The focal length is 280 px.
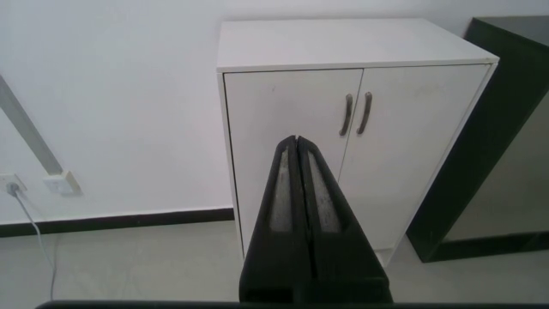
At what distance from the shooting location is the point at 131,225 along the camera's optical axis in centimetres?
108.0

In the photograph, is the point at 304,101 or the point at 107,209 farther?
the point at 107,209

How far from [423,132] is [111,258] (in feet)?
3.545

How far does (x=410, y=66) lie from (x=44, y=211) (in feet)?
4.039

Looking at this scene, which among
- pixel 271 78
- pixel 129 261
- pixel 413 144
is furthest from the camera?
pixel 129 261

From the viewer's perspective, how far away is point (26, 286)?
3.068 ft

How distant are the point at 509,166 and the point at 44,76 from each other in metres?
1.178

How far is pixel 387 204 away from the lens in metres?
0.744

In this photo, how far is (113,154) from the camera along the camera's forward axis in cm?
85.8

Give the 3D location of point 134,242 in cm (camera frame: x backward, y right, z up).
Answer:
(-104.7, -52.8, -32.2)

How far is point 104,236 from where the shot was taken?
1.063 m

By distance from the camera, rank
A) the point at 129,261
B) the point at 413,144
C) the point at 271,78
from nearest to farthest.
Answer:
the point at 271,78, the point at 413,144, the point at 129,261

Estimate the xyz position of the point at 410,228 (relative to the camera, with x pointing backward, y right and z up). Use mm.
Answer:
(-1047, 511, -269)

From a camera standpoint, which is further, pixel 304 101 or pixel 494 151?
pixel 494 151

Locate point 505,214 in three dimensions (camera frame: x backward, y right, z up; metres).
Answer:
(-0.869, 0.725, -0.179)

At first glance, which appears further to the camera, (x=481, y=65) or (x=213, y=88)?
(x=213, y=88)

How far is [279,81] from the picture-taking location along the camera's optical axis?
462mm

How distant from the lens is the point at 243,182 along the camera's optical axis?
0.606 m

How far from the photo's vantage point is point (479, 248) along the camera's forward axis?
1026 mm

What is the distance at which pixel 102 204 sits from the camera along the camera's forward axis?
100.3 cm

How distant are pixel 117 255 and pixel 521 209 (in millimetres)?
1362

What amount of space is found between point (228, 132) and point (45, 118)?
0.598 m

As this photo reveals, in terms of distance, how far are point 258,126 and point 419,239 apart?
2.683 feet
